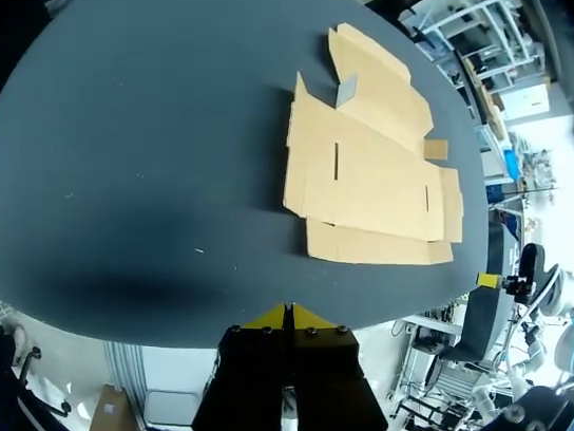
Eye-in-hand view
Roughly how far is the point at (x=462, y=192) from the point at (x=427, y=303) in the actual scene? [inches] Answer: Approximately 11.3 in
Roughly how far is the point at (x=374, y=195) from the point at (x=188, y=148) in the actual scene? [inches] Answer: Approximately 8.2 in
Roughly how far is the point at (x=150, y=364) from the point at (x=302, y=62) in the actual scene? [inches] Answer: Approximately 41.0 in
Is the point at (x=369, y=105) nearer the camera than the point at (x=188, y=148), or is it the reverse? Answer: The point at (x=188, y=148)
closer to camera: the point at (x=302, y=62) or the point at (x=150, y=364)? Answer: The point at (x=302, y=62)
